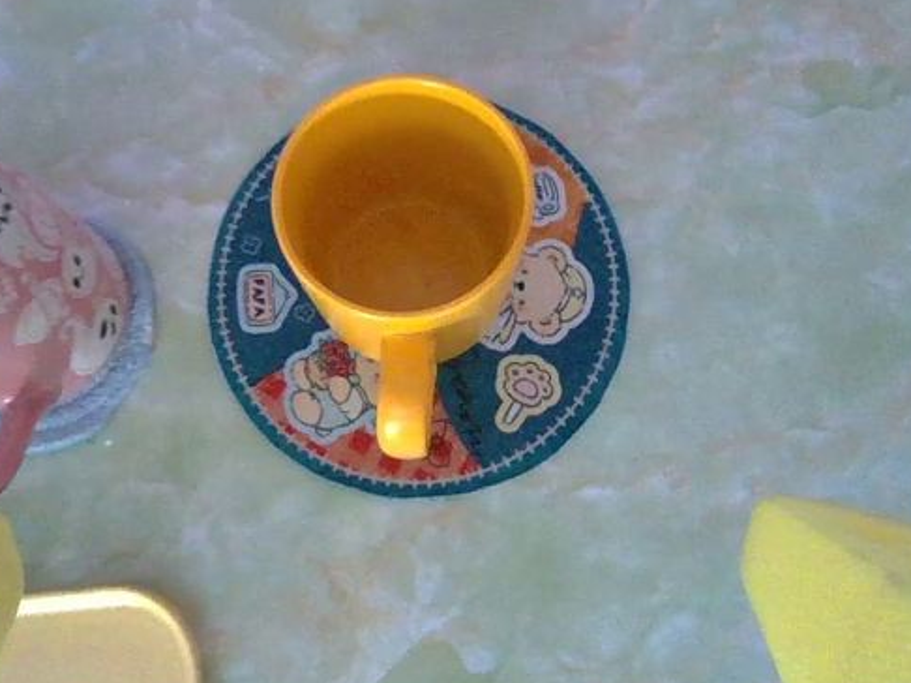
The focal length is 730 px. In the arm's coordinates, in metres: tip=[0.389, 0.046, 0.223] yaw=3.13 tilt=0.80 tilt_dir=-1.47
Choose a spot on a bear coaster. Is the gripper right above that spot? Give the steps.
Bear coaster: at (531, 383)
Spot straight below the gripper: (440, 530)
Error right in the image ≈ 0.040 m
Error up in the image ≈ 0.056 m
Image right, in the arm's axes = (cos(yaw), sin(yaw)) = (cos(3.13), sin(3.13)) = (-1.000, 0.012)
Image up, in the arm's axes = (-sin(yaw), cos(yaw)) = (-0.012, -1.000)
Move = error right × image right + error up × image up = 0.040 × (-1.000, 0.012) + 0.056 × (-0.012, -1.000) = (-0.041, -0.056) m
New position = tip + move = (0.389, 0.046) + (-0.041, -0.056) = (0.348, -0.010) m
Length of the move = √((-0.041)² + (-0.056)²) = 0.069 m
Lined up (within 0.02 m)? 0.069 ≥ 0.02, so no
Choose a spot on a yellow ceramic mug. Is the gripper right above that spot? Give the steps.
Yellow ceramic mug: at (402, 197)
Spot straight below the gripper: (440, 530)
Error right in the image ≈ -0.009 m
Error up in the image ≈ 0.134 m
Image right, in the arm's axes = (cos(yaw), sin(yaw)) = (cos(3.13), sin(3.13)) = (-1.000, 0.012)
Image up, in the arm's axes = (-sin(yaw), cos(yaw)) = (-0.012, -1.000)
Move = error right × image right + error up × image up = -0.009 × (-1.000, 0.012) + 0.134 × (-0.012, -1.000) = (0.007, -0.134) m
New position = tip + move = (0.389, 0.046) + (0.007, -0.134) = (0.396, -0.088) m
Length of the move = √(0.007² + (-0.134)²) = 0.134 m
Lined up (within 0.02 m)? 0.134 ≥ 0.02, so no
